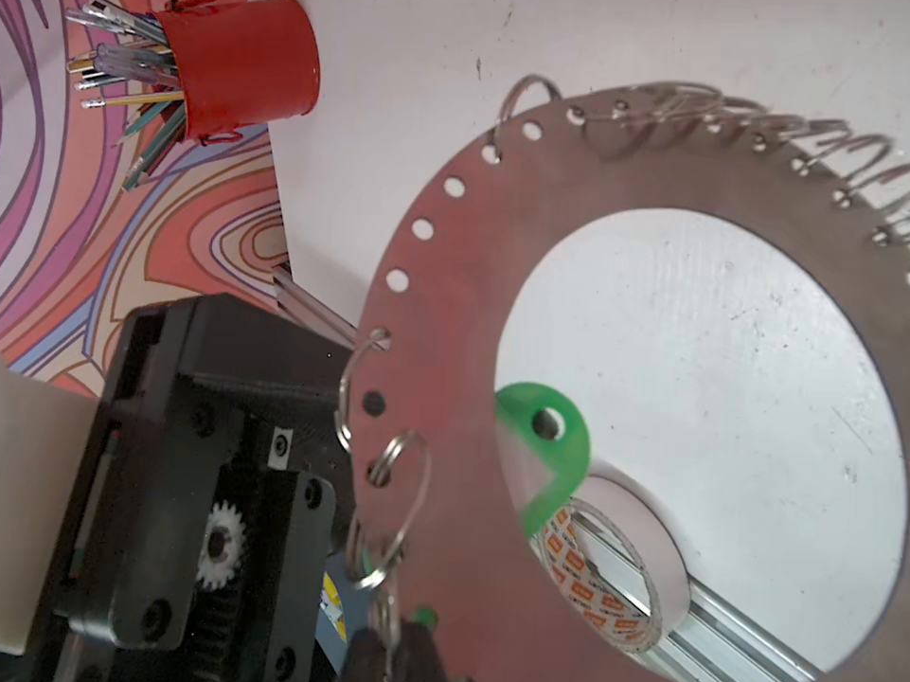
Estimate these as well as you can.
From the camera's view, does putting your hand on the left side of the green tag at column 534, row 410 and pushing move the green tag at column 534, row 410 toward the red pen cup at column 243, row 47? no
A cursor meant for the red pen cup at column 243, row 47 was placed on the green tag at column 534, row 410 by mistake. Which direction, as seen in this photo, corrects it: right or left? left
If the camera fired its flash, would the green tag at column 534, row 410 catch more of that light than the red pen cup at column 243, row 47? yes
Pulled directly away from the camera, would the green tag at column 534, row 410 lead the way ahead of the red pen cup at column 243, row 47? no
